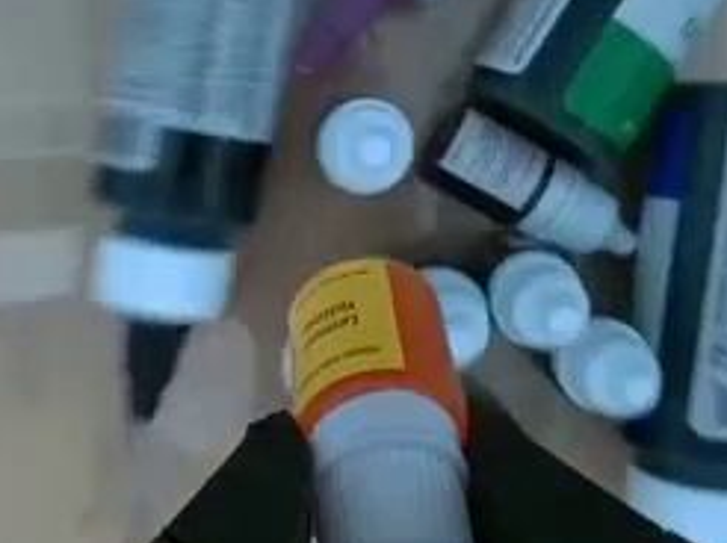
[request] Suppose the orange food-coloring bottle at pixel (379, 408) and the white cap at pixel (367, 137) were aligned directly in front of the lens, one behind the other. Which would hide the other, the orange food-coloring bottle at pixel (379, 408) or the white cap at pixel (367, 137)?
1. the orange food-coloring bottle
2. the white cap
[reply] 1. the orange food-coloring bottle
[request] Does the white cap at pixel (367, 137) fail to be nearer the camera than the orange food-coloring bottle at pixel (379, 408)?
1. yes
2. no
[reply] 1. yes
